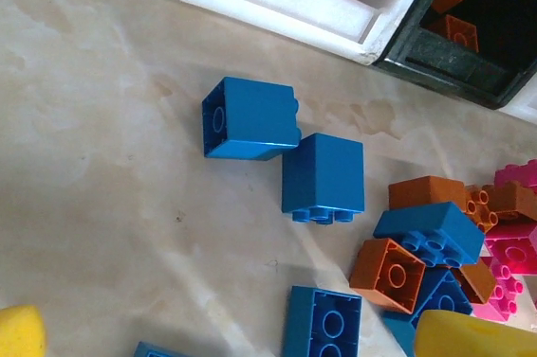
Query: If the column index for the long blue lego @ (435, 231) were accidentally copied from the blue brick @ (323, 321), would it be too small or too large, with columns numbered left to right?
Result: too small
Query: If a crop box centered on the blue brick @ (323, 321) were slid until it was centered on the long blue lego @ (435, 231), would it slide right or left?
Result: right
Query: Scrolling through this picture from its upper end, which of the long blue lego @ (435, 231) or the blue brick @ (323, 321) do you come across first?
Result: the long blue lego
